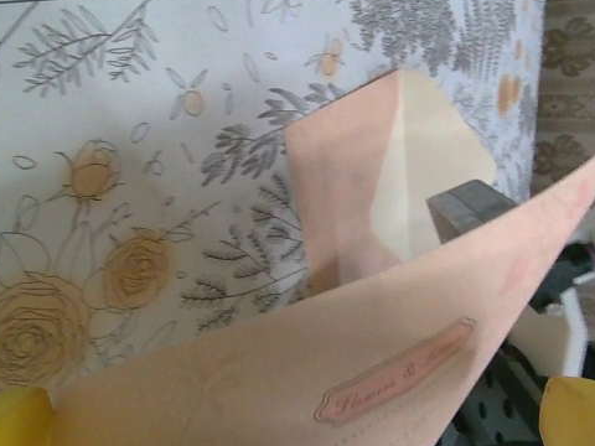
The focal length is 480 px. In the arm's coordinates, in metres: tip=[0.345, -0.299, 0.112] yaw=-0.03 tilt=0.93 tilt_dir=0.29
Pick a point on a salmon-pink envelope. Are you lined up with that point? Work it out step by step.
Salmon-pink envelope: at (300, 414)
Going straight down, the gripper lands at: (268, 396)
Gap right in the image ≈ 0.006 m
Gap up in the image ≈ -0.005 m
Image right, in the arm's axes = (cos(yaw), sin(yaw)) = (cos(-0.03), sin(-0.03)) = (1.000, -0.030)
Image up, in the arm's axes = (-sin(yaw), cos(yaw)) = (0.030, 1.000)
Move = gap right × image right + gap up × image up = 0.006 × (1.000, -0.030) + (-0.005) × (0.030, 1.000) = (0.006, -0.005) m
Target = tip + move = (0.345, -0.299) + (0.006, -0.005) = (0.351, -0.304) m
Distance to move = √(0.006² + (-0.005)²) = 0.008 m
Lined up (within 0.02 m)? 0.008 < 0.02, so yes
